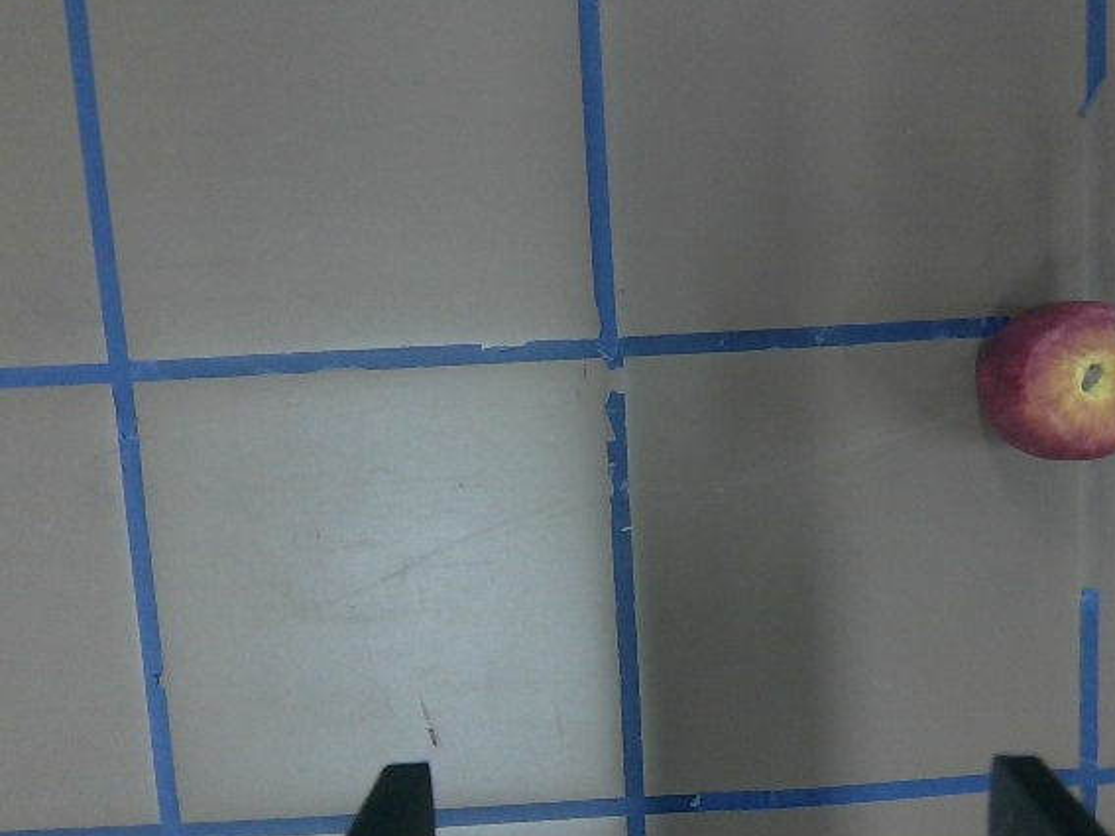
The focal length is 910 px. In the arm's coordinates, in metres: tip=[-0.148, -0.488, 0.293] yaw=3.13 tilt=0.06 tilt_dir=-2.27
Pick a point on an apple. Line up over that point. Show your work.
Apple: pixel (1072, 394)
Spot straight below the gripper: (642, 524)
Gap right in the image ≈ 0.184 m
Gap up in the image ≈ 0.062 m
Image right, in the arm's axes = (cos(yaw), sin(yaw)) = (cos(3.13), sin(3.13)) = (-1.000, 0.012)
Image up, in the arm's axes = (-sin(yaw), cos(yaw)) = (-0.012, -1.000)
Move = gap right × image right + gap up × image up = 0.184 × (-1.000, 0.012) + 0.062 × (-0.012, -1.000) = (-0.185, -0.060) m
Goal = tip + move = (-0.148, -0.488) + (-0.185, -0.060) = (-0.333, -0.548) m
Distance to move = √((-0.185)² + (-0.060)²) = 0.194 m
Lined up before the move (within 0.02 m)? 0.194 ≥ 0.02, so no
